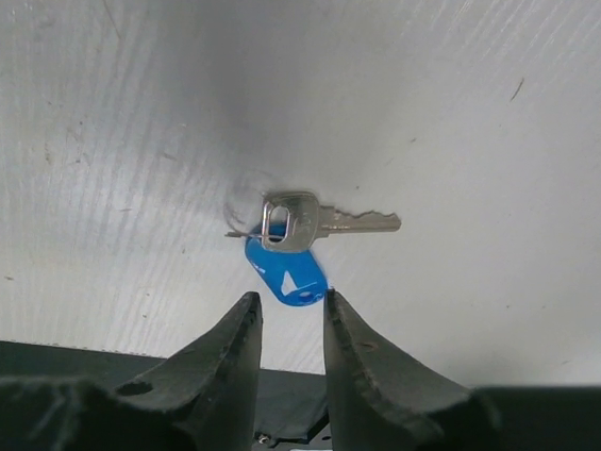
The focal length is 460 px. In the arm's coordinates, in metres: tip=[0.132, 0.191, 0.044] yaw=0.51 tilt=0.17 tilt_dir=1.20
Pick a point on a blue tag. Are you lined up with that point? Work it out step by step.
Blue tag: at (293, 276)
Going straight down, the gripper lands at: (282, 244)
Offset right in the image ≈ 0.004 m
Offset up in the image ≈ -0.016 m
Image right, in the arm's axes = (cos(yaw), sin(yaw)) = (cos(0.51), sin(0.51)) = (0.873, 0.488)
Image up, in the arm's axes = (-sin(yaw), cos(yaw)) = (-0.488, 0.873)
Move = offset right × image right + offset up × image up = 0.004 × (0.873, 0.488) + (-0.016) × (-0.488, 0.873) = (0.011, -0.012) m
Goal = tip + move = (0.132, 0.191) + (0.011, -0.012) = (0.143, 0.179) m
Length of the move = √(0.011² + (-0.012)²) = 0.016 m
Lined up (within 0.02 m)? 0.016 < 0.02, so yes
